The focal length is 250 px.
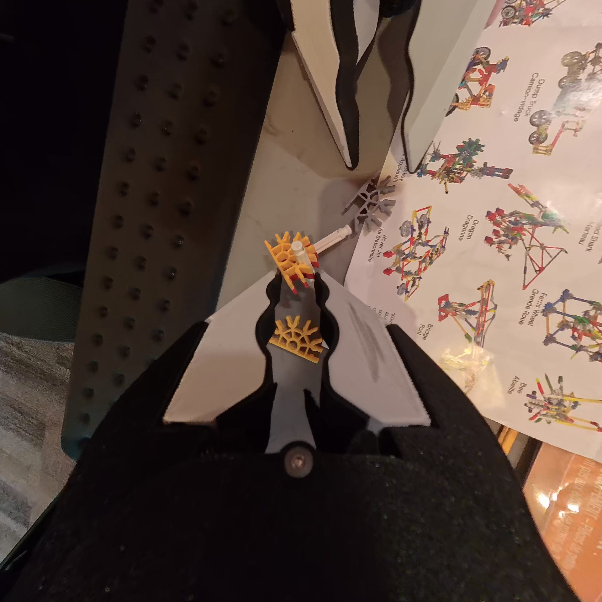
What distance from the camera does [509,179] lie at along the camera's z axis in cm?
13.1

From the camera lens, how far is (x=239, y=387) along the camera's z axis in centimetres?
7.1

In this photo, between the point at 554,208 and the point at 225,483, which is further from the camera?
the point at 554,208

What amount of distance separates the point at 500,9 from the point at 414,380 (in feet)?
0.632

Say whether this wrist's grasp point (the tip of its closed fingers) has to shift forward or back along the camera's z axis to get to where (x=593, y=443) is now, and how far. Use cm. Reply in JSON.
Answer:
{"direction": "back", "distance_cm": 3.1}

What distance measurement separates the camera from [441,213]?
0.142 meters

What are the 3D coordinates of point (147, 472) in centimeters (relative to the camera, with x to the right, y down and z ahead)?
(-3.2, 3.6, 5.3)

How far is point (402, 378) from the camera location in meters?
0.075

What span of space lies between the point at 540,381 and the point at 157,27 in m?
0.291

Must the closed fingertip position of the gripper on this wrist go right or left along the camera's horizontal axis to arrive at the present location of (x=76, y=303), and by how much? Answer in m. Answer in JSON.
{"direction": "left", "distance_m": 0.289}

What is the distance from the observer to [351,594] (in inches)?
1.44

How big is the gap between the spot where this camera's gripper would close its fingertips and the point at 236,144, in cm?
9.2

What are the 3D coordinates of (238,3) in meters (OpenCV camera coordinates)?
(-0.035, -0.168, 0.142)

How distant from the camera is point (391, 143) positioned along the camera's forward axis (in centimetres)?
14.8

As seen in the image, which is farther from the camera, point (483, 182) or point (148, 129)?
point (148, 129)

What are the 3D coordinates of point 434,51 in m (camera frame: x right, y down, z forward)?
(0.049, -0.091, 0.092)

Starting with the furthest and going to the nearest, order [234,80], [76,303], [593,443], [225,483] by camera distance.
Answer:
[76,303] → [234,80] → [593,443] → [225,483]

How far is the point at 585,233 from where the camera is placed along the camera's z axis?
0.400 ft

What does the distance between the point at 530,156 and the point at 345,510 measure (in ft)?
0.576

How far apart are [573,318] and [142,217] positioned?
0.820ft

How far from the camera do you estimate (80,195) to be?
0.631 feet

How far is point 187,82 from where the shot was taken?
15.2cm

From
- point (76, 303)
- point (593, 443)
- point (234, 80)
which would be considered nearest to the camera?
point (593, 443)

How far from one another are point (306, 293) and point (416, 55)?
0.120 m

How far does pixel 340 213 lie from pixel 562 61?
0.407 feet

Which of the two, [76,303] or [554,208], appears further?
[76,303]

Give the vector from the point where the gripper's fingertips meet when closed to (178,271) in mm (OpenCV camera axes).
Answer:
(-81, -5, 13)
